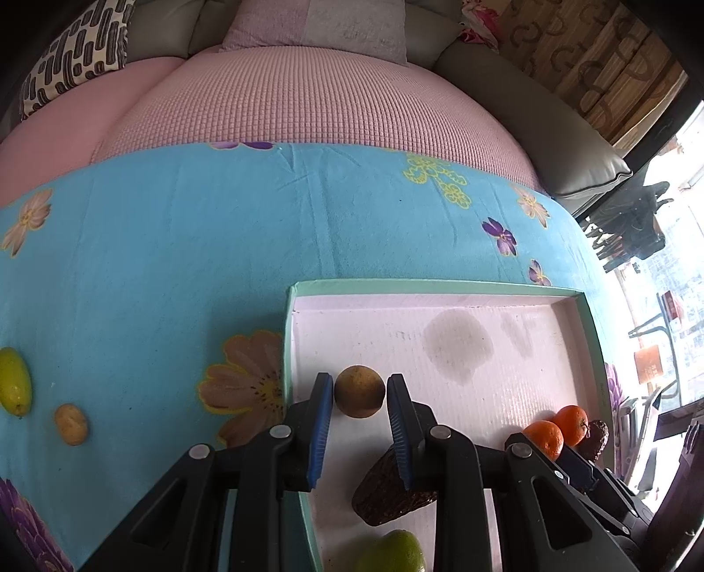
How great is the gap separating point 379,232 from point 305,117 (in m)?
0.186

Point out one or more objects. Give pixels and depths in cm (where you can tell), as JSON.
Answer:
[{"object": "small round brownish fruit", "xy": [360, 392], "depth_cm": 12.0}, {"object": "green fruit", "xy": [392, 555]}, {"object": "yellow-green fruit", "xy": [13, 387]}]

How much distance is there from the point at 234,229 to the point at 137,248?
0.239 feet

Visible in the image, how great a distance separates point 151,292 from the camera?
129mm

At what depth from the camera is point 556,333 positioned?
21.6cm

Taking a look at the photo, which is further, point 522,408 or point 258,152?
point 258,152

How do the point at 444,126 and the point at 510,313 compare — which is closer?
the point at 510,313

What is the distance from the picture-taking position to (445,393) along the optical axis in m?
0.157

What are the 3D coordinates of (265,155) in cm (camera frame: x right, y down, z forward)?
(-7.9, -13.2, 19.3)

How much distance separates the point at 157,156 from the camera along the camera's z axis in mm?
161

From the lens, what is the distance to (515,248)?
245 mm

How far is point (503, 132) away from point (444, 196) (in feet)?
1.156

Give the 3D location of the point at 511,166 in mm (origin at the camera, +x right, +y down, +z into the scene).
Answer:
(268, -248, 364)

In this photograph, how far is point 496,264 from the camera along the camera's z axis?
22.3 centimetres

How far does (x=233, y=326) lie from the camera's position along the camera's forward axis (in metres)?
0.139

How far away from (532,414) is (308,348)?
0.179 metres

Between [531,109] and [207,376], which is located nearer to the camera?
[207,376]

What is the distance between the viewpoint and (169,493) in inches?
1.79
